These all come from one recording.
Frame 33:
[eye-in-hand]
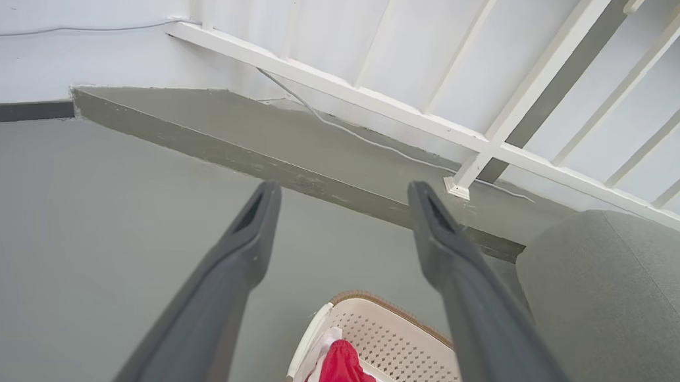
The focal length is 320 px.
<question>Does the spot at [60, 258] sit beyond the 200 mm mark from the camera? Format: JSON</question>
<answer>{"result": true}</answer>
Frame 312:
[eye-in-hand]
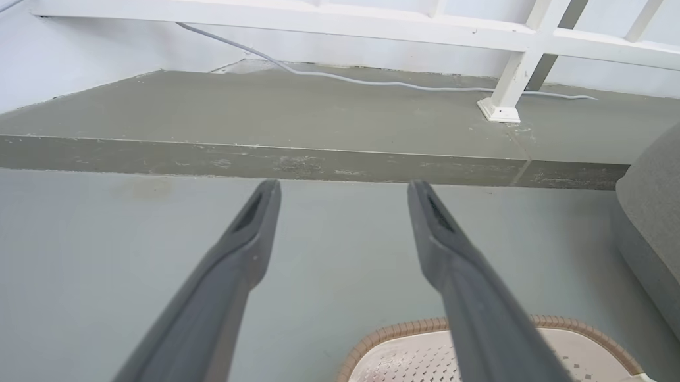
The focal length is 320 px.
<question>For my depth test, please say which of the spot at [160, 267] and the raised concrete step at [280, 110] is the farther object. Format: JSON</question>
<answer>{"result": "raised concrete step at [280, 110]"}</answer>
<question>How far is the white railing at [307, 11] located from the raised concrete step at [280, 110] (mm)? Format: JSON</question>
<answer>{"result_mm": 189}</answer>
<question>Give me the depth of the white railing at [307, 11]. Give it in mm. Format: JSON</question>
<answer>{"result_mm": 509}</answer>
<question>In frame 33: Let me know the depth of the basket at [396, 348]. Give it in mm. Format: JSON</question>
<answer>{"result_mm": 544}</answer>
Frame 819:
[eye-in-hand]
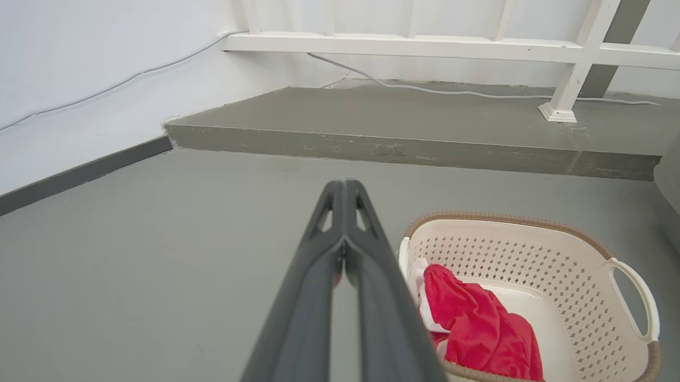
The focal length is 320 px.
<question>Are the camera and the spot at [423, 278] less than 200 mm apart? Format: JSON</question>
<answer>{"result": false}</answer>
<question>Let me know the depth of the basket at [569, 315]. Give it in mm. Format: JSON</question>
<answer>{"result_mm": 500}</answer>
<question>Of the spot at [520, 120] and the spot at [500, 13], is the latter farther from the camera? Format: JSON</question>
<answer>{"result": false}</answer>
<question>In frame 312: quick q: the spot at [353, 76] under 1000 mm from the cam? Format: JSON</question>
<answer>{"result": true}</answer>
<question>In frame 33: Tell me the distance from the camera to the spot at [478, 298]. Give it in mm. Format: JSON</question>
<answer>{"result_mm": 71}</answer>
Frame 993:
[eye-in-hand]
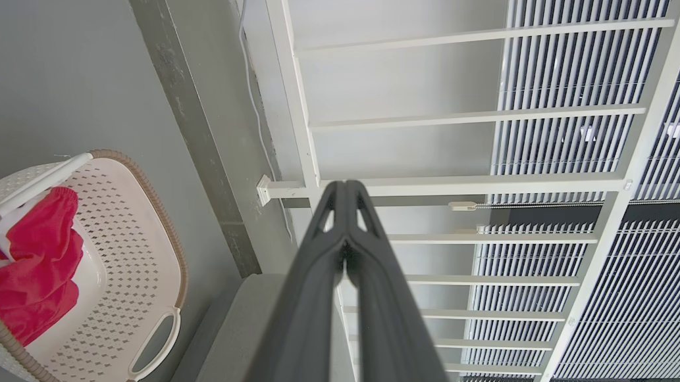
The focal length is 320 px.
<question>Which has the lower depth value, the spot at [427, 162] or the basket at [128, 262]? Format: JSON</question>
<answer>{"result": "basket at [128, 262]"}</answer>
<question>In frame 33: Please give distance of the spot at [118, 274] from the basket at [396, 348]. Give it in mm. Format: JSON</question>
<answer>{"result_mm": 477}</answer>
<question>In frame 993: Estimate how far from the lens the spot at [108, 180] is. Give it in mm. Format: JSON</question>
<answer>{"result_mm": 429}</answer>
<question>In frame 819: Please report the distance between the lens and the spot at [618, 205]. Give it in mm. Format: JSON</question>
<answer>{"result_mm": 700}</answer>
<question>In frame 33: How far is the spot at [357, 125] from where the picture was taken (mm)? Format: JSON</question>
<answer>{"result_mm": 1079}</answer>
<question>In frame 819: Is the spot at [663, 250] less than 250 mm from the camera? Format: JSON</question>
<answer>{"result": false}</answer>
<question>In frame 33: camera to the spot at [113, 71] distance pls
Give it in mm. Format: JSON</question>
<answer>{"result_mm": 724}</answer>
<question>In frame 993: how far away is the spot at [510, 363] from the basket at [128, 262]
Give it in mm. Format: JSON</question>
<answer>{"result_mm": 1484}</answer>
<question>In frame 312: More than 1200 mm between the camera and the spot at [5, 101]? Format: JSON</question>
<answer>{"result": false}</answer>
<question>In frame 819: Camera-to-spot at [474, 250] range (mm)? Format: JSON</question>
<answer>{"result_mm": 540}</answer>
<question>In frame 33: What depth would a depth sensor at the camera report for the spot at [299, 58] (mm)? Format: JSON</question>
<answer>{"result_mm": 808}</answer>
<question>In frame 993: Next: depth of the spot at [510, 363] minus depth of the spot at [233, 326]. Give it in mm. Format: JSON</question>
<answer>{"result_mm": 683}</answer>
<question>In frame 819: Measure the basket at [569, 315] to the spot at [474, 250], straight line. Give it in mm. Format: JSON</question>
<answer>{"result_mm": 166}</answer>
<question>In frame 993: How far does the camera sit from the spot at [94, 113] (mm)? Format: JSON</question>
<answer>{"result_mm": 513}</answer>
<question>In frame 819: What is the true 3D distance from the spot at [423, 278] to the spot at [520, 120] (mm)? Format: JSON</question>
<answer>{"result_mm": 577}</answer>
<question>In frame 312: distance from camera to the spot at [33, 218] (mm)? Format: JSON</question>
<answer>{"result_mm": 483}</answer>
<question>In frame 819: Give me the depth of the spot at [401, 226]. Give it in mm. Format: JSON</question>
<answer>{"result_mm": 668}</answer>
